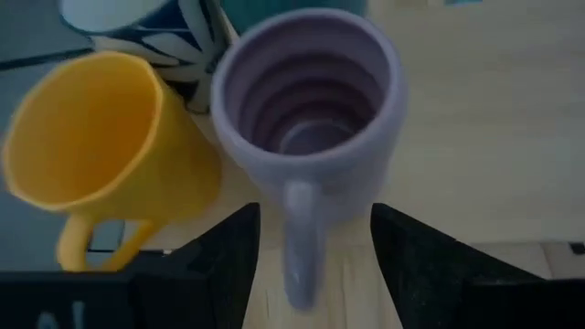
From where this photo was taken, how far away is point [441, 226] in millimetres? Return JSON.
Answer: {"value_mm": 188}
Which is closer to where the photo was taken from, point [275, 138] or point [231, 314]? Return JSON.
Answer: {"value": "point [231, 314]"}
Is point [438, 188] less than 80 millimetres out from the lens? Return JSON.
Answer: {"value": false}
